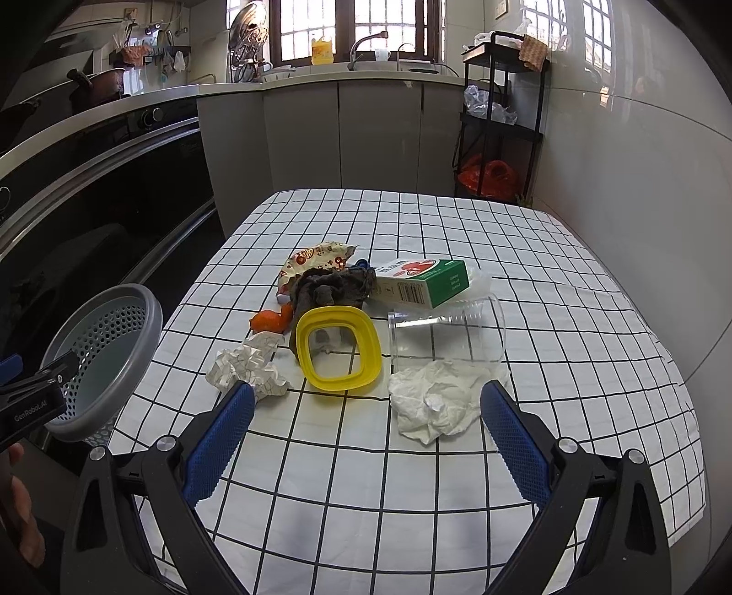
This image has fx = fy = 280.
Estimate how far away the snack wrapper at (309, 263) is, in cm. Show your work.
Physical span ≈ 9.9 cm
Edge pixels: (277, 276), (354, 245)
Span in the image = √((354 - 277)² + (276 - 245)²) = 83 px
Distance = focal length · physical span / span in the image = 280 · 9.9 / 83 = 33.4 cm
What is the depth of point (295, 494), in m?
0.168
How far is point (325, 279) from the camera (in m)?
0.275
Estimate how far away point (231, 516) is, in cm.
14.9
